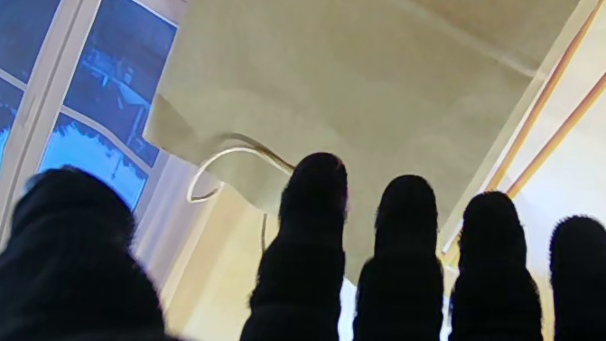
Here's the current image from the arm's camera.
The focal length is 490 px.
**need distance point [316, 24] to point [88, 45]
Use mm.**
A string stretched from point [316, 24] to point [88, 45] would measure 748 millimeters.

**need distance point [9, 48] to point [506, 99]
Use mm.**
A string stretched from point [9, 48] to point [506, 99] would measure 997 millimeters.

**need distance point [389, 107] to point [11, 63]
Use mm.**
A string stretched from point [389, 107] to point [11, 63] would measure 935 millimeters.

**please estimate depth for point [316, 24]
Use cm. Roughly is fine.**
Along the camera's viewing axis, point [316, 24] is 28 centimeters out.

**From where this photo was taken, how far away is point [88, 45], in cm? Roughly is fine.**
The distance between the lens and point [88, 45] is 91 centimeters.

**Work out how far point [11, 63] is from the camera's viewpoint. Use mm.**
The distance from the camera to point [11, 63] is 982 millimeters.

